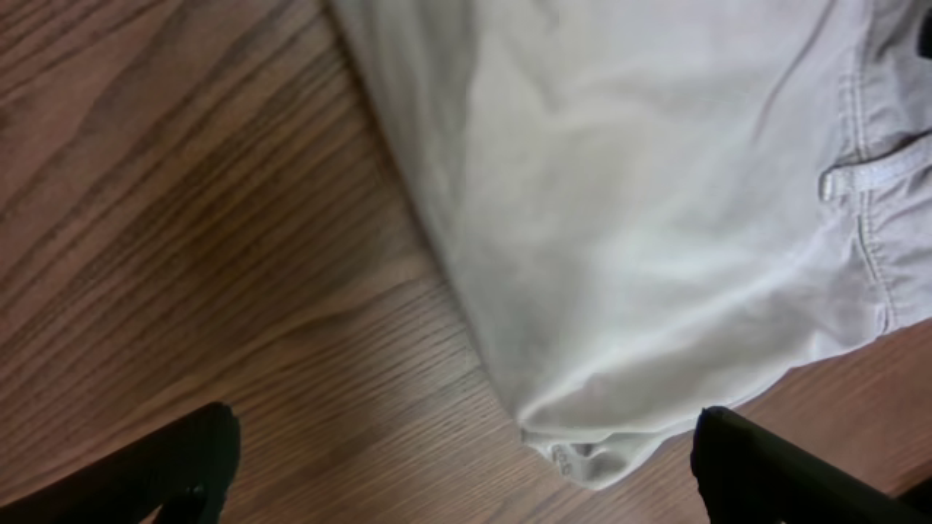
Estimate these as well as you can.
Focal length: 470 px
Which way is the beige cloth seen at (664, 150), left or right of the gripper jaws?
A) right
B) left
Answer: A
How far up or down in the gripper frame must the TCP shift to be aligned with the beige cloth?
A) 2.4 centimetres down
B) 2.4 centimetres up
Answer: B
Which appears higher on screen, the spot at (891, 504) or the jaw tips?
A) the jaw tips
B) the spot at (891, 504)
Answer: A
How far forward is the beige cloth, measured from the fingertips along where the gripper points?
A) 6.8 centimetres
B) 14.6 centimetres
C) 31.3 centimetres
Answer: B
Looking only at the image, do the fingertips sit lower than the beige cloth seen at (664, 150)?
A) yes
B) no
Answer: A
